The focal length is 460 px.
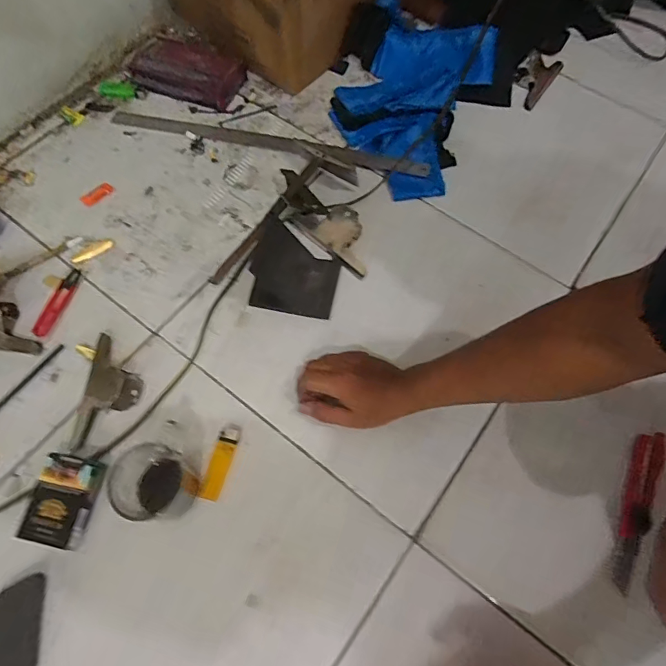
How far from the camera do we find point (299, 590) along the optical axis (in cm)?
47.6

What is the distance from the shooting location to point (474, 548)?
49.4cm

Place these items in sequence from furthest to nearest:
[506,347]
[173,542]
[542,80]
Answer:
[542,80] > [173,542] > [506,347]

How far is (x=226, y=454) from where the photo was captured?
51.9 centimetres

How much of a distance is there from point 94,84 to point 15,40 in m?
0.123

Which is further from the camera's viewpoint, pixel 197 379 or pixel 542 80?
pixel 542 80

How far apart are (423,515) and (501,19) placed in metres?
0.875

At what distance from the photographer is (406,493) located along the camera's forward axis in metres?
0.517

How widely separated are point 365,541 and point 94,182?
2.071 ft

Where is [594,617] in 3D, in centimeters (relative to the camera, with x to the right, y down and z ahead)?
(26.5, 28.8, 46.2)

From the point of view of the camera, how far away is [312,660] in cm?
45.6

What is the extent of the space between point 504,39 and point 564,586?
0.905m

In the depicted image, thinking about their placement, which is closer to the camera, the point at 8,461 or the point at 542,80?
the point at 8,461

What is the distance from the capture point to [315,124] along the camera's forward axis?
2.442ft

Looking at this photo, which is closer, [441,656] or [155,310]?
[441,656]

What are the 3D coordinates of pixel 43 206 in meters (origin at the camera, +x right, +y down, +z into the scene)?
(-0.423, -0.184, 0.666)

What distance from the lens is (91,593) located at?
18.26 inches

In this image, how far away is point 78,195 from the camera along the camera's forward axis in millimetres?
675

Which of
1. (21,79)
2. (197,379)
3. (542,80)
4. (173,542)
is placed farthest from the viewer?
(542,80)

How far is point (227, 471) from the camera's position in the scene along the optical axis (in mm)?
510

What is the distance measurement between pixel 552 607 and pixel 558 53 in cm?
89.2

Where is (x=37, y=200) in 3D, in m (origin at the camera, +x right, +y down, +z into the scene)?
(-0.435, -0.196, 0.672)

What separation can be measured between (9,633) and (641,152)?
106.5 centimetres
